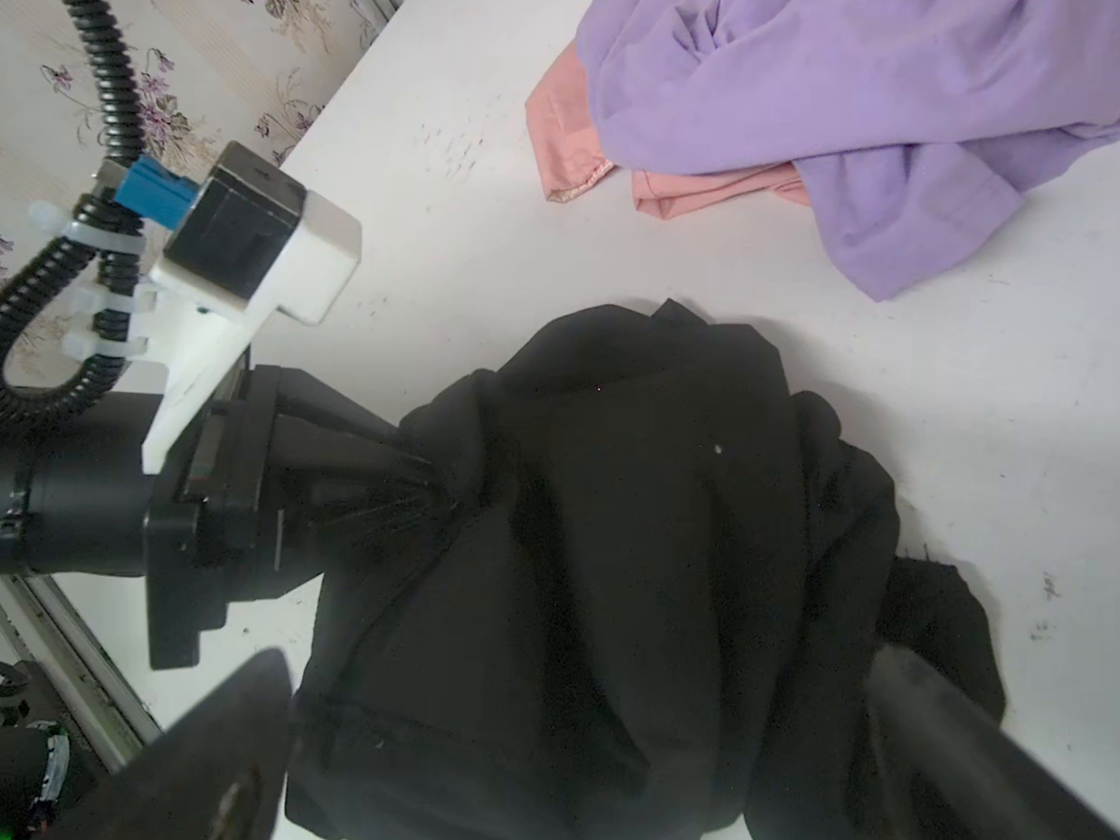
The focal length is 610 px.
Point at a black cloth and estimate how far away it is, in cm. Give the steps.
Position in the image: (584, 674)
Edge pixels: (322, 591), (966, 591)
Size in pixels = 966 − 322 = 644 px
Actual size ≈ 25.7 cm
Depth = focal length × actual size ÷ size in pixels = 610 × 25.7 ÷ 644 = 24.3 cm
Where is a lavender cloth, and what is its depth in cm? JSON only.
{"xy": [916, 45], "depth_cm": 29.3}
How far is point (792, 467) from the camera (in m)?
0.258
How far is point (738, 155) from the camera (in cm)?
33.5
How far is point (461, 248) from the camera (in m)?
0.503
